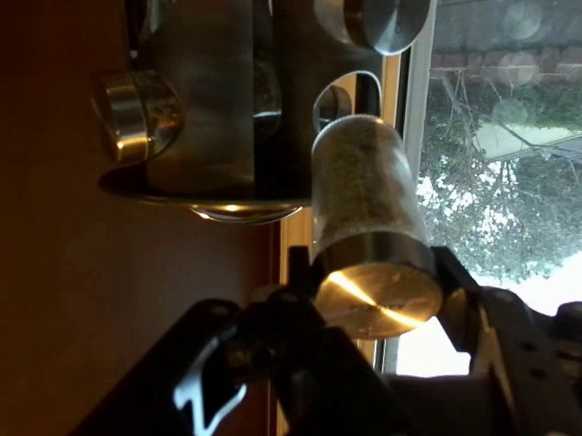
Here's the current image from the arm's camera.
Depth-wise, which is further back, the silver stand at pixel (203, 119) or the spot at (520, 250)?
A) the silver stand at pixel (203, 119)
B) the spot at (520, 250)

B)

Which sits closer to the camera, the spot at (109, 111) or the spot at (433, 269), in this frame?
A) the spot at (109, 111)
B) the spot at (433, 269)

B)

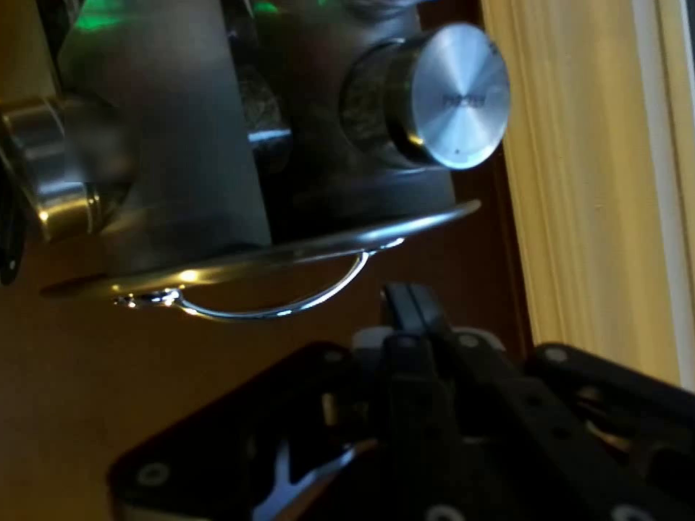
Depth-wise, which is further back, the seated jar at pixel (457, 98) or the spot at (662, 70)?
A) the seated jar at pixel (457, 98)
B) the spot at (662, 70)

B)

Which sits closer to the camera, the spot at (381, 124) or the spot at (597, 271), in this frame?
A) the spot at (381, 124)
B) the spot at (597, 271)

A)

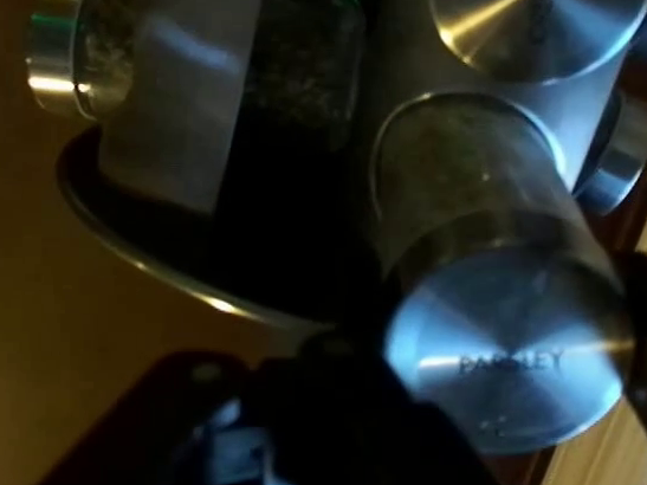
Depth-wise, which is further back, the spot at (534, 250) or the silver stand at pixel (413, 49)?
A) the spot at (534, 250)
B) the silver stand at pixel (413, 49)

B)

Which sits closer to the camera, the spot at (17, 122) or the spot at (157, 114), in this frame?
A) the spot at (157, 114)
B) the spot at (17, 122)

A)

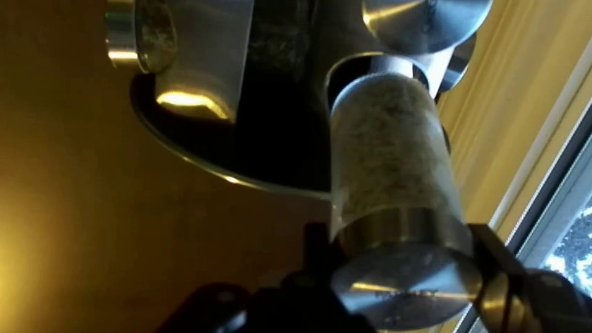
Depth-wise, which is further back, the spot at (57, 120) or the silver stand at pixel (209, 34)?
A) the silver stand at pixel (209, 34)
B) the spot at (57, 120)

B)

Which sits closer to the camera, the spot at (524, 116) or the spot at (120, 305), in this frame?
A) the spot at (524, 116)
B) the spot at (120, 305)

A)

